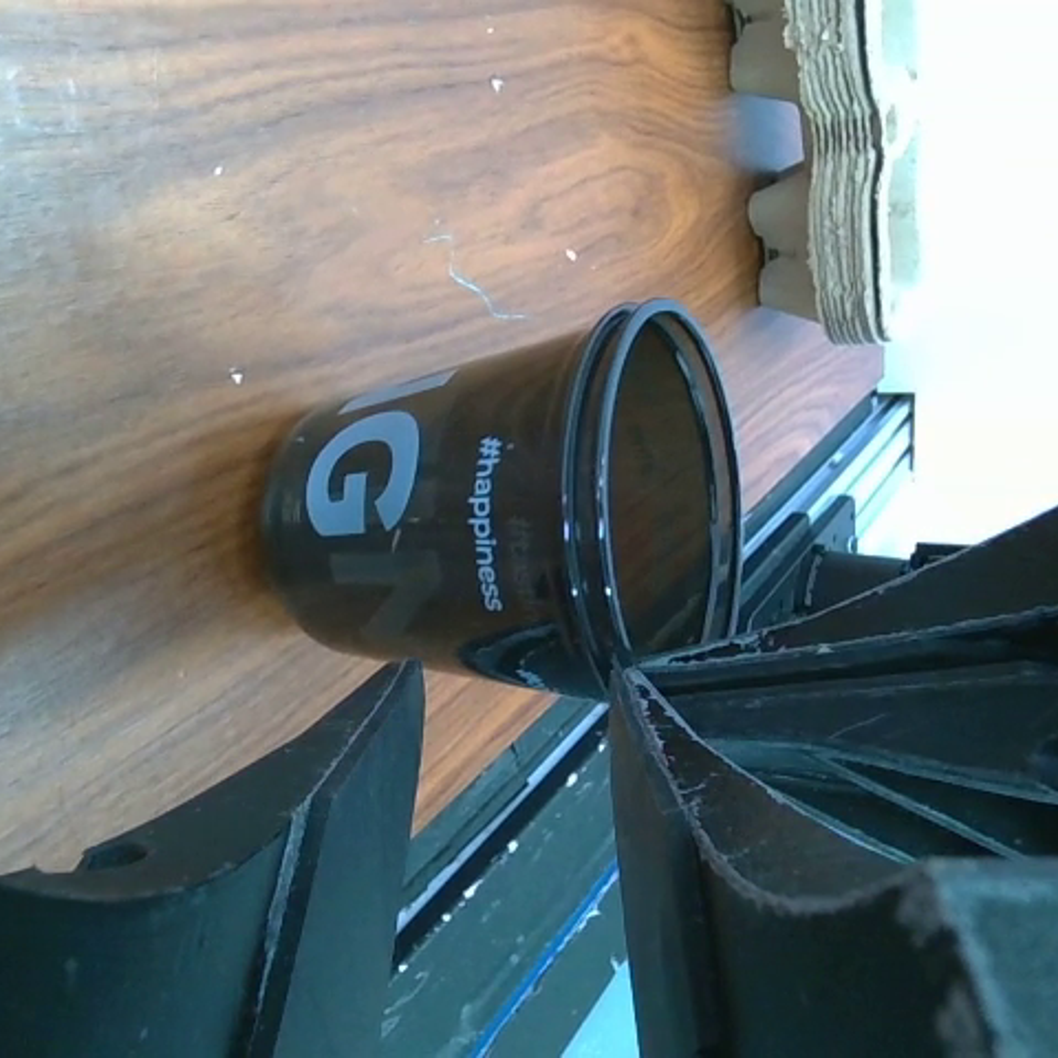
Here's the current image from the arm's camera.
Input: Looking at this photo, what's the depth of the cup, in centimetres?
Output: 15.6 cm
Input: length the cup please
Measure in centimetres.
Output: 11.5 cm
Input: Any idea how wide the cup is, in centimetres?
Output: 7.2 cm
